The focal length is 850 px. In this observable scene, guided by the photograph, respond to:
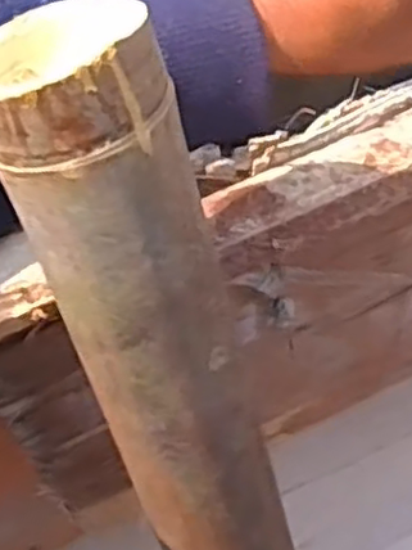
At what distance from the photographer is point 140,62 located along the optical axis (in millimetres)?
217

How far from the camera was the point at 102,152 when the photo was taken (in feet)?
0.720

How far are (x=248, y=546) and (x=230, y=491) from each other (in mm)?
39

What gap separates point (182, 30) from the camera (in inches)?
11.65

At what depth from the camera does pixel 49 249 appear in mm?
243

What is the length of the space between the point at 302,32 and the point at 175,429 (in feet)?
0.485

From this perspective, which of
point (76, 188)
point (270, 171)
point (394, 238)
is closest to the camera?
point (76, 188)

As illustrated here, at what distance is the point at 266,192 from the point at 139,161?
9.7cm

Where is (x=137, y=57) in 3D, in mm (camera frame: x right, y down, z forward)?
(-17, -55, 216)

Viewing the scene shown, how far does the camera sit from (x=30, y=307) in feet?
0.997

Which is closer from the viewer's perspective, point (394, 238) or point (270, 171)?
point (270, 171)

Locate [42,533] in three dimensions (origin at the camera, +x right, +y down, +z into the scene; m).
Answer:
(-0.098, 0.156, 0.523)

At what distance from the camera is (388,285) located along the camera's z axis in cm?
44.9

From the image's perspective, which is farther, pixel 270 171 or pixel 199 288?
pixel 270 171

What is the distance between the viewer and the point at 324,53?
310 millimetres

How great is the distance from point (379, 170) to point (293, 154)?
33 millimetres

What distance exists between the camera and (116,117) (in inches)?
8.52

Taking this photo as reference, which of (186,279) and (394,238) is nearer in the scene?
(186,279)

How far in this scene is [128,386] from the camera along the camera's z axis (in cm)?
27.4

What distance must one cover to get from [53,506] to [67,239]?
0.304 metres

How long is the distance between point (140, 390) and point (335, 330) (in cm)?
21.6

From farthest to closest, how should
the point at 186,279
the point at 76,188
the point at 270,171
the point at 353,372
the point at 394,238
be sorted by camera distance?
the point at 353,372 → the point at 394,238 → the point at 270,171 → the point at 186,279 → the point at 76,188

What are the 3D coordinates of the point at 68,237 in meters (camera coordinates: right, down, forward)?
(-0.038, -0.011, 0.237)
